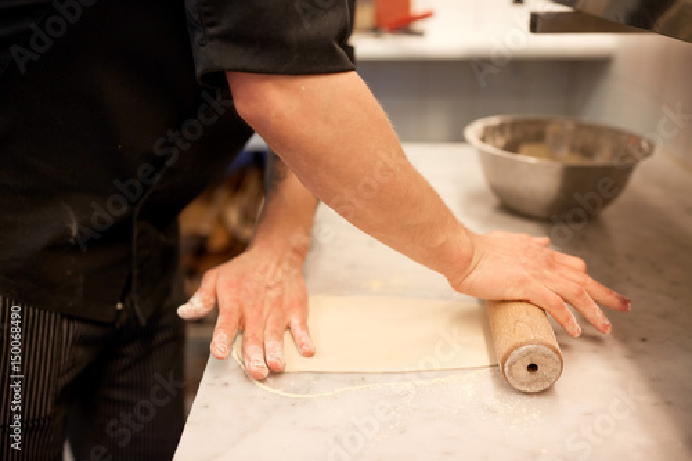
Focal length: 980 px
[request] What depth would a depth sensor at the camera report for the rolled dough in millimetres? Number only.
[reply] 1127
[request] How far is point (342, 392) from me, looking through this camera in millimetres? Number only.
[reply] 1037
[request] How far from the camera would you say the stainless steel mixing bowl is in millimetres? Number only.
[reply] 1375
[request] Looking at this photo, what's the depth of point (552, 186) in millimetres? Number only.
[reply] 1359
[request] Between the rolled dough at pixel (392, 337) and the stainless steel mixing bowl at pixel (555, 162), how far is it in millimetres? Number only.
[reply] 409
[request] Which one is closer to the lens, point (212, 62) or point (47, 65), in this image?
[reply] point (212, 62)
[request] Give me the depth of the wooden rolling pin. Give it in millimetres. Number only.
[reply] 1020
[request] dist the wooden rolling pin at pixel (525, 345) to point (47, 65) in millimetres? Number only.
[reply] 606
